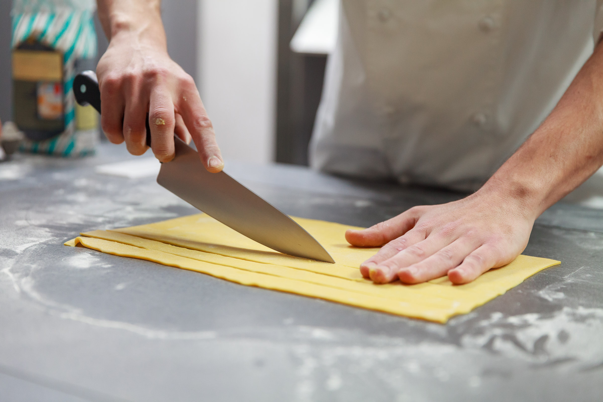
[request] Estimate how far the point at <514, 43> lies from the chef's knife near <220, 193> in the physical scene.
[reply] Roughly 17.8 inches in a straight line.
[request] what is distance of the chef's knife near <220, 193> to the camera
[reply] Looks like 33.1 inches.
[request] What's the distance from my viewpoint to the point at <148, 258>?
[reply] Approximately 30.2 inches.
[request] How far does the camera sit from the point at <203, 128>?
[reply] 33.1 inches from the camera.
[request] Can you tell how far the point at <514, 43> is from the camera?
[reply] 41.6 inches or so.
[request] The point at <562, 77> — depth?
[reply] Approximately 41.6 inches.
